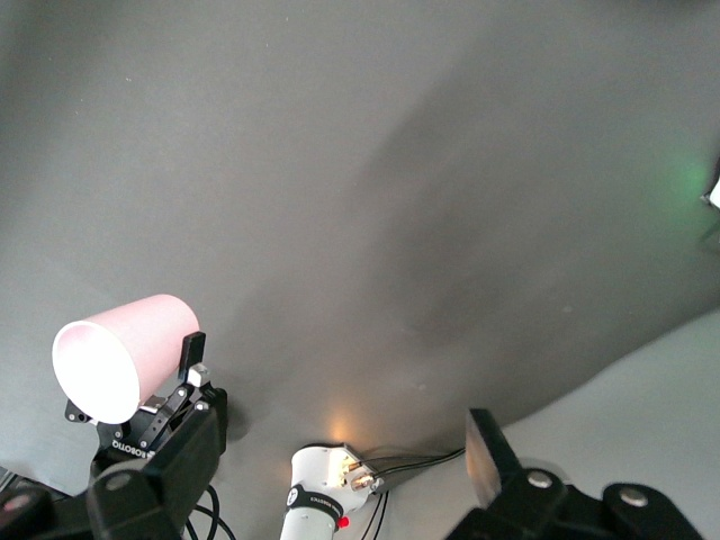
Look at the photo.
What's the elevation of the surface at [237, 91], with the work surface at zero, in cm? Its height is 0.0 centimetres.
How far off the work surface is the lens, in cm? The camera is at 64.4 centimetres.
